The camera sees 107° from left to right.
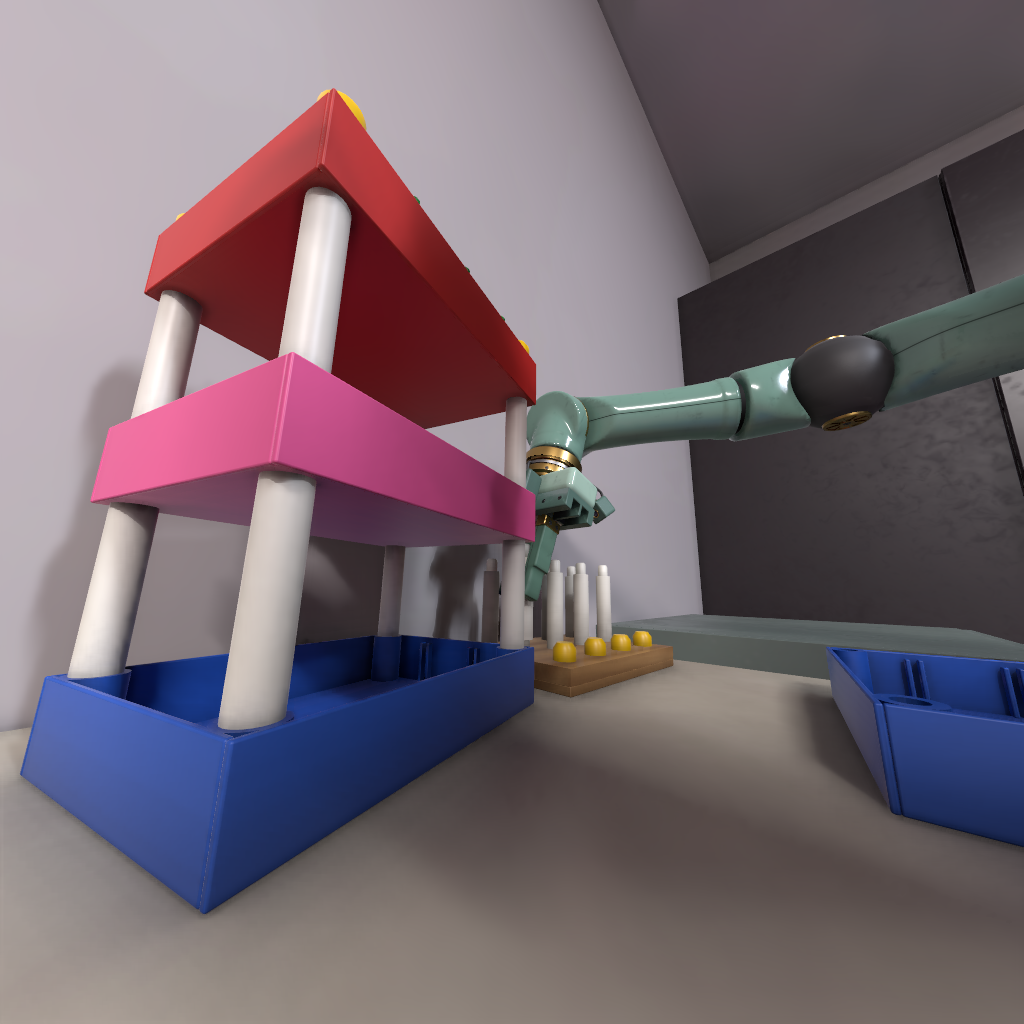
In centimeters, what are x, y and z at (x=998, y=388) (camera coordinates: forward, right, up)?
(90.3, 117.6, 29.9)

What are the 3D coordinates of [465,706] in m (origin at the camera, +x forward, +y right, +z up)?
(0.200, -0.025, -0.104)

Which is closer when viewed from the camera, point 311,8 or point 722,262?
point 311,8

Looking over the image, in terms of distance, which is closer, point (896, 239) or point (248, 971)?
point (248, 971)

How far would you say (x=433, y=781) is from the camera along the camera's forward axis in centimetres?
16.2

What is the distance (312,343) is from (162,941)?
17.1 centimetres

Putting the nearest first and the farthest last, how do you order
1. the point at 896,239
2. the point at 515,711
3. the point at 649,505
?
the point at 515,711 < the point at 649,505 < the point at 896,239

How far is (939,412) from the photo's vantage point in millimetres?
962

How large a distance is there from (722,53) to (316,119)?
2.028 meters

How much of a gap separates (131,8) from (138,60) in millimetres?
43

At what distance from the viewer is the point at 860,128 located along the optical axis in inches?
59.55

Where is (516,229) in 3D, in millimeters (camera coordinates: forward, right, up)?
(684, 8, 518)

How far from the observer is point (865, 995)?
79 millimetres

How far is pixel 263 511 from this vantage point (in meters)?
0.124

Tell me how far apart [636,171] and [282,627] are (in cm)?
176.7

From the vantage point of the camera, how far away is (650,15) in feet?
4.028

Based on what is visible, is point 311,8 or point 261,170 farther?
point 311,8

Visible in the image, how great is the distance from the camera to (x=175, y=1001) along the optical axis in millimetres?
75

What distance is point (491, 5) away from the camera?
0.713m

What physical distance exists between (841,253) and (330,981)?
176.1 cm

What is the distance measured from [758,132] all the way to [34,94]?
2.245 meters

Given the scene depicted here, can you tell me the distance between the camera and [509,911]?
0.319 ft

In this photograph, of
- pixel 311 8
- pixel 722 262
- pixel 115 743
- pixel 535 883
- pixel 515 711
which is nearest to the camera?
pixel 535 883
